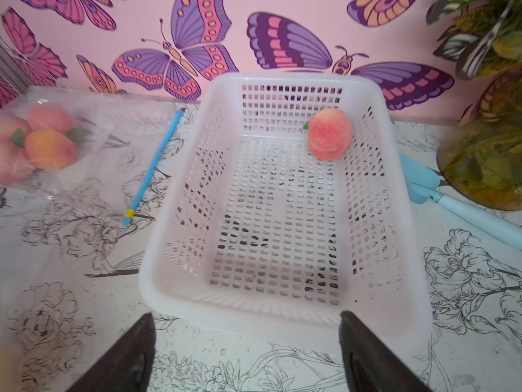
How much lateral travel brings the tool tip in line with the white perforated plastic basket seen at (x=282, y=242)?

5.0 centimetres to the right.

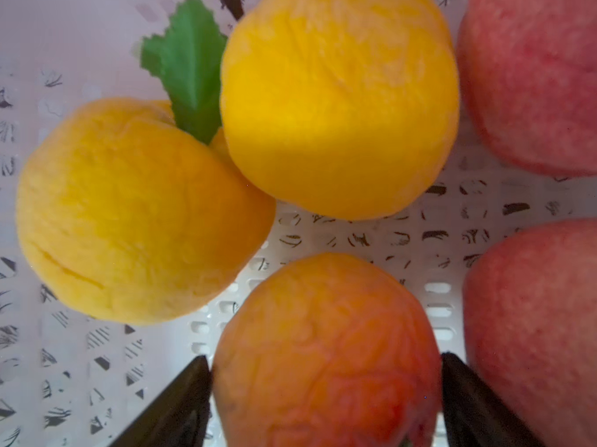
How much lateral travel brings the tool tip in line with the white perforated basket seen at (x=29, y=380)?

10.1 centimetres to the left.

